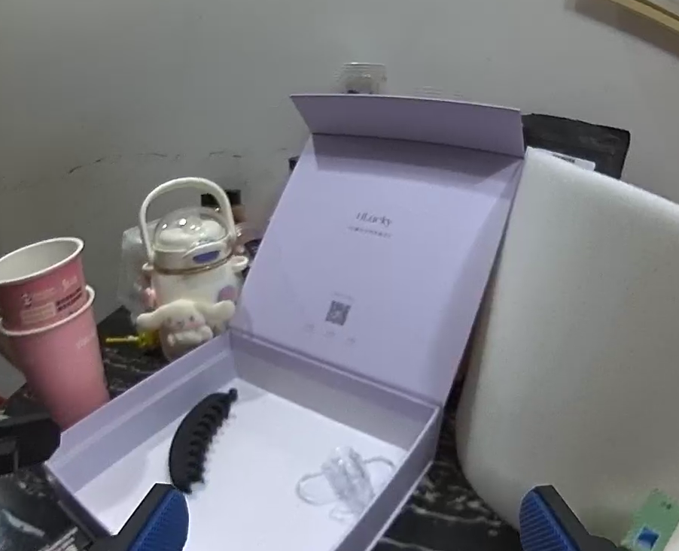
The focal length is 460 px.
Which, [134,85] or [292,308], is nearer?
[292,308]

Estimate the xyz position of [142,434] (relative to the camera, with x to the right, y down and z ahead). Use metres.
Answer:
(-0.174, 0.133, 0.361)

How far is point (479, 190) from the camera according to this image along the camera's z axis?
1.248 feet

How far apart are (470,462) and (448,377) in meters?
0.070

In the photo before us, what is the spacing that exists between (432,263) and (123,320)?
0.432 m

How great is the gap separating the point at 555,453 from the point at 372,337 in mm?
172

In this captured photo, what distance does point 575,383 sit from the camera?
0.803ft

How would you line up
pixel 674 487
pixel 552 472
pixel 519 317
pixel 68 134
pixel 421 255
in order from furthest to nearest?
1. pixel 68 134
2. pixel 421 255
3. pixel 519 317
4. pixel 552 472
5. pixel 674 487

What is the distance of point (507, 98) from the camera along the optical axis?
52.6 cm

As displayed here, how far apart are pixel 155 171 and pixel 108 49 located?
0.783ft

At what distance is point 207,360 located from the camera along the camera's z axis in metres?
0.423

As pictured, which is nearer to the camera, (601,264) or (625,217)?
(625,217)

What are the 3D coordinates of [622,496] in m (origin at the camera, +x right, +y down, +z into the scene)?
(0.175, 0.129, 0.222)

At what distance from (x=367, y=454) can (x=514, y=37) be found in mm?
508

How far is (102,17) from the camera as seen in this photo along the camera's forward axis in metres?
0.620

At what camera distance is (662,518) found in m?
0.187

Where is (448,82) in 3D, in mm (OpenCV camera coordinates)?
(132, -249, 541)

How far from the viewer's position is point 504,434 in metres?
0.297

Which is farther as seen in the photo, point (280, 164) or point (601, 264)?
point (280, 164)

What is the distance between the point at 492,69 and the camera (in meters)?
0.519

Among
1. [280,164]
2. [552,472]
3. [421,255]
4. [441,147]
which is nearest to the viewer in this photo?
[552,472]

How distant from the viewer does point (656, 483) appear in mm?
204

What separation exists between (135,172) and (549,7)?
2.151ft
